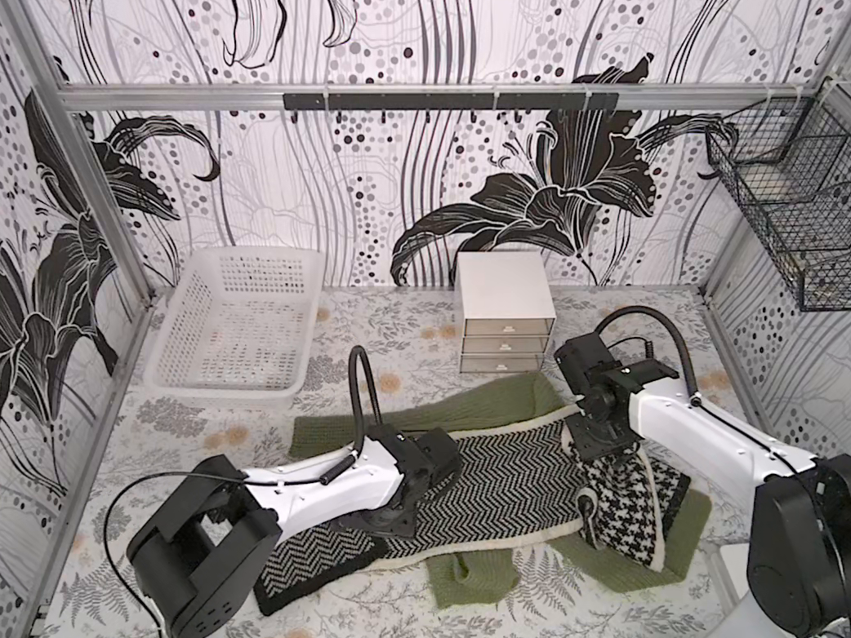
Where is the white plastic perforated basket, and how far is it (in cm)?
(232, 321), 116.9 cm
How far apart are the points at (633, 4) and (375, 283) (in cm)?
66.5
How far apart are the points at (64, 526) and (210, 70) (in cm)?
76.4
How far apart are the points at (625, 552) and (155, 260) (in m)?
1.008
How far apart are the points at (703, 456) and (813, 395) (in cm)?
58.3
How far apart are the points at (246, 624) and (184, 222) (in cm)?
72.6
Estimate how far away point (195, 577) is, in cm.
46.7
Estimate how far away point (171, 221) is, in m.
1.139
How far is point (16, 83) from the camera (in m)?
0.859
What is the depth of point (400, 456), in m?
0.636
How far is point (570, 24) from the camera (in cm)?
87.4
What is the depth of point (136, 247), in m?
1.178
